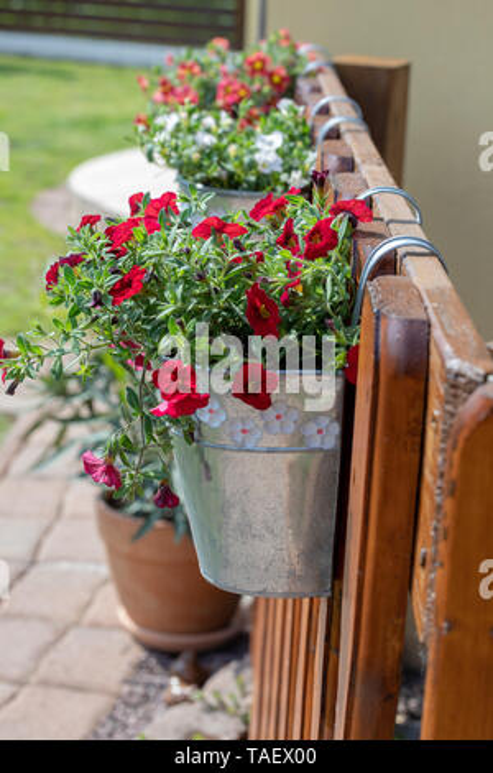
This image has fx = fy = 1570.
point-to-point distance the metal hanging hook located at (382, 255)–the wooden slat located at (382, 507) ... 178 millimeters
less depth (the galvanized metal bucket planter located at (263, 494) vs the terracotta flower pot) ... The galvanized metal bucket planter
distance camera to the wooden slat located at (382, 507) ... 991 millimeters
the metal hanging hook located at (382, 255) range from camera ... 1059 millimeters
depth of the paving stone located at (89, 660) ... 2143 millimeters
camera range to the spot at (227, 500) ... 1136 millimeters
